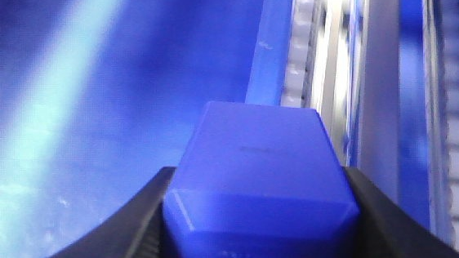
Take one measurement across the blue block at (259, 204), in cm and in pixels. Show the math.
Actual size ≈ 4.2 cm
Edge pixels: (164, 204), (356, 204)
Size in pixels = 356 − 164 = 192 px
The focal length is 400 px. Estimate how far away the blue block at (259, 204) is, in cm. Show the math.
Depth = focal length × actual size ÷ size in pixels = 400 × 4.2 ÷ 192 = 8.8 cm
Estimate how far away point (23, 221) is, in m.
0.36
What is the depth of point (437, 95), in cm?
44.8
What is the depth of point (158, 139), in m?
0.40
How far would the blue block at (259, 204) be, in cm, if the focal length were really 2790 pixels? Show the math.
Depth = focal length × actual size ÷ size in pixels = 2790 × 4.2 ÷ 192 = 61.0 cm
